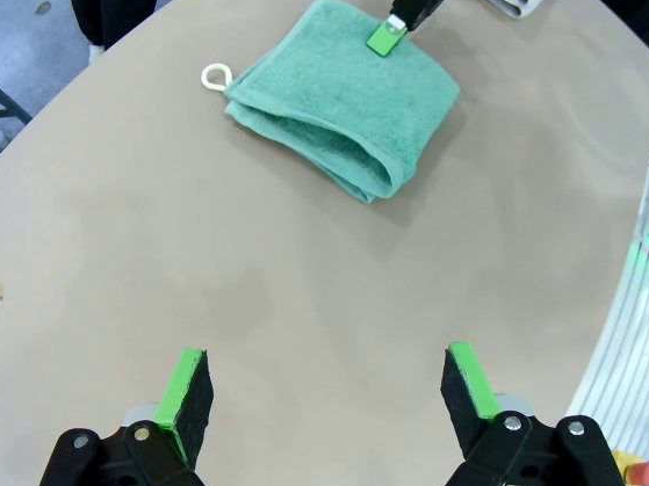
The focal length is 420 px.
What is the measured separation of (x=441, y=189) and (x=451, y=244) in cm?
5.3

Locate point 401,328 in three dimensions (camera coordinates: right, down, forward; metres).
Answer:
(0.064, 0.072, 0.343)

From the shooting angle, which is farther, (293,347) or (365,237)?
(365,237)

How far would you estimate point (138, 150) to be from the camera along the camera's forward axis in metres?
0.340

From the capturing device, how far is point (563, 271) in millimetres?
391

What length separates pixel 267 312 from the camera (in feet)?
1.071

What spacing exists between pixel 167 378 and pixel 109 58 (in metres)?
0.311

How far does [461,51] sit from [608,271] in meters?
0.308

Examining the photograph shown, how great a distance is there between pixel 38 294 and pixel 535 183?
0.490 metres

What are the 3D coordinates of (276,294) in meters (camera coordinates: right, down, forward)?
(-0.038, 0.040, 0.332)

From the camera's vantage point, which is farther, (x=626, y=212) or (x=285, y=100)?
(x=626, y=212)

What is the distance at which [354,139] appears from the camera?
13.84 inches

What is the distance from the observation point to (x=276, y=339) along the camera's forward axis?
0.322 meters

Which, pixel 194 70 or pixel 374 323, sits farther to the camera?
pixel 194 70

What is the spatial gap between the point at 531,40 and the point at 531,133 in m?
0.167

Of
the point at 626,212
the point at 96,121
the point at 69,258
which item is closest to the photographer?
the point at 69,258

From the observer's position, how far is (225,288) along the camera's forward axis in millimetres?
325

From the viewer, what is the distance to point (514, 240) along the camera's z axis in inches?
15.25

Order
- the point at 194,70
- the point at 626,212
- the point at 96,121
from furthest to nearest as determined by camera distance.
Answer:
the point at 626,212 > the point at 194,70 > the point at 96,121

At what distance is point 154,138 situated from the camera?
0.346 metres

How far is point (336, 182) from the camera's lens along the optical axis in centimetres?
36.6

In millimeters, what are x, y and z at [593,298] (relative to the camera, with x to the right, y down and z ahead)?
(292, 61, 391)

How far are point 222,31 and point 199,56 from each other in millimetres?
40
